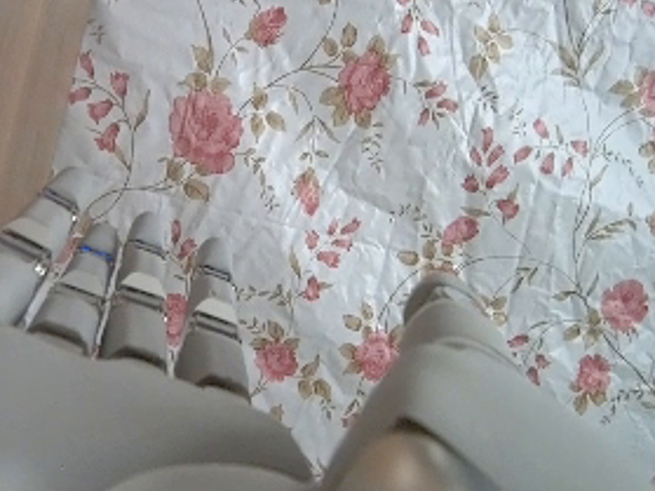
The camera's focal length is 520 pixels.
is the spot at [292, 88] nearer to camera compared to the spot at [508, 224] -> Yes
Which of the spot at [644, 318] and the spot at [313, 137] is at the front, depth-wise? -> The spot at [313, 137]
Depth to the spot at [348, 353], please. I need it in cm. -> 61.1 cm
